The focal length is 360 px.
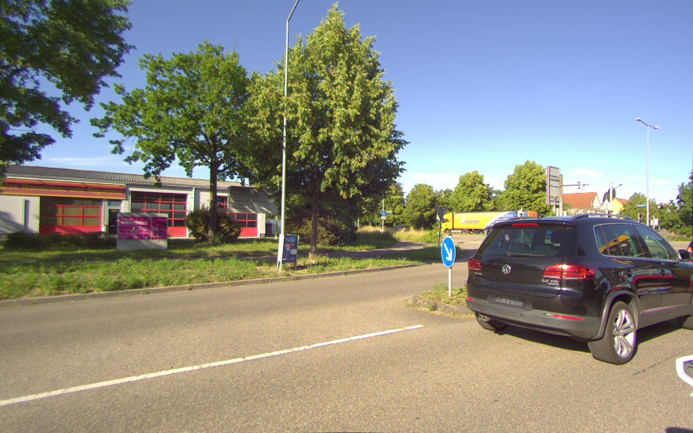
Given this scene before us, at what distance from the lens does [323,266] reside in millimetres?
12454

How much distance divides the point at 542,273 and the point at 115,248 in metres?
17.0

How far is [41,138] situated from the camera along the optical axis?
15.5 m

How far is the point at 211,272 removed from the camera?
9.85 metres

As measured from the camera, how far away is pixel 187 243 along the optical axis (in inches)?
716

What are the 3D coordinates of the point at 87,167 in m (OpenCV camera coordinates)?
(-23.37, -4.37, 31.69)

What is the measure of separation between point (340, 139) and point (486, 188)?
63.8 m

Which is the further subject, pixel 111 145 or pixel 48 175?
pixel 48 175

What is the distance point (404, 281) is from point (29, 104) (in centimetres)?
1034

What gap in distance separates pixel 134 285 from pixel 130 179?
71.5ft

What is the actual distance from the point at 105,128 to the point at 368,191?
13256 millimetres

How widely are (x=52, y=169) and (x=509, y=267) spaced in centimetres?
3419

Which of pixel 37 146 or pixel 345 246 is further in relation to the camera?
pixel 345 246

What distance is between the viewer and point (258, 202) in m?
23.0

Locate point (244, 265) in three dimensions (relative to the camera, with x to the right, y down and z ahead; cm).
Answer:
(-330, 140, 1121)

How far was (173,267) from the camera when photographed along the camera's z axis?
407 inches

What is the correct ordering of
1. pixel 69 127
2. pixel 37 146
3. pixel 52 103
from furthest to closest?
pixel 37 146 → pixel 69 127 → pixel 52 103

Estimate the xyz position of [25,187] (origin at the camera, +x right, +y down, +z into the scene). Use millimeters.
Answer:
(-21610, -2024, 23694)

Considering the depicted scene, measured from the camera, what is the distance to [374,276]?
10907 millimetres

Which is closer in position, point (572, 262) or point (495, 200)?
point (572, 262)

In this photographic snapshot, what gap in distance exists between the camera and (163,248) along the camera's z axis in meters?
16.5

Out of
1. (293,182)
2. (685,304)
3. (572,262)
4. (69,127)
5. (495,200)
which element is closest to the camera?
(572,262)

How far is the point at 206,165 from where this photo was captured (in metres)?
20.1
